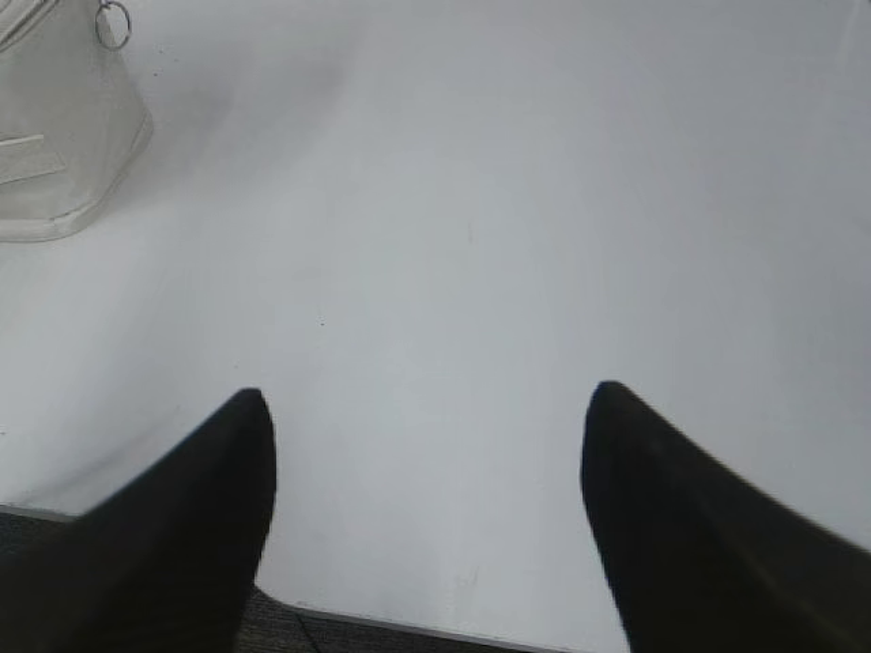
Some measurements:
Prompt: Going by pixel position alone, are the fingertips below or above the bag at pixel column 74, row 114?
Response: below

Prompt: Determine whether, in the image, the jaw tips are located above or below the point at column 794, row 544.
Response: above

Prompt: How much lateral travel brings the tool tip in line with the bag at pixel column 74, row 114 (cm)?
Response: 21.3 to the left

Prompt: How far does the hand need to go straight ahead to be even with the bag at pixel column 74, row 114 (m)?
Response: 0.330

